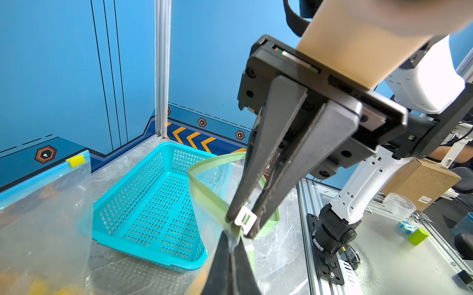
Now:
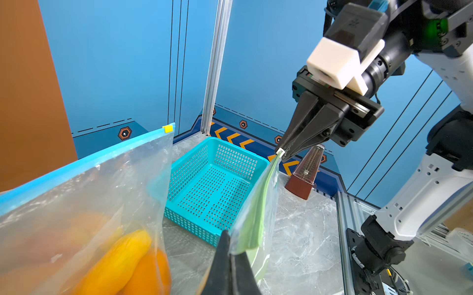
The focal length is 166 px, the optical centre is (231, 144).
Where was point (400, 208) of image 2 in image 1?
[352, 196]
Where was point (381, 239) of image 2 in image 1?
[337, 226]
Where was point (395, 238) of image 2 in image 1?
[349, 223]
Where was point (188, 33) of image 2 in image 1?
[119, 22]
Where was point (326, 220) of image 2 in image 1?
[289, 210]
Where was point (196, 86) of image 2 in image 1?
[142, 85]
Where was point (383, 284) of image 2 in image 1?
[339, 260]
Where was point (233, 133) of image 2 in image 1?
[193, 132]
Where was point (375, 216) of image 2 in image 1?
[330, 205]
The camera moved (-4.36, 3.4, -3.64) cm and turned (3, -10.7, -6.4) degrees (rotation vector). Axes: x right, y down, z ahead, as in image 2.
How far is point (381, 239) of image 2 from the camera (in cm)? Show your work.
In image 1: (337, 226)
Lens distortion: small, but non-square pixels can throw off triangulation
Depth by eye ≈ 40.4 cm
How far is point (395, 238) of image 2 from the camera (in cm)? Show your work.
In image 1: (349, 223)
Lens distortion: small, but non-square pixels can throw off triangulation
Depth by eye ≈ 38.3 cm
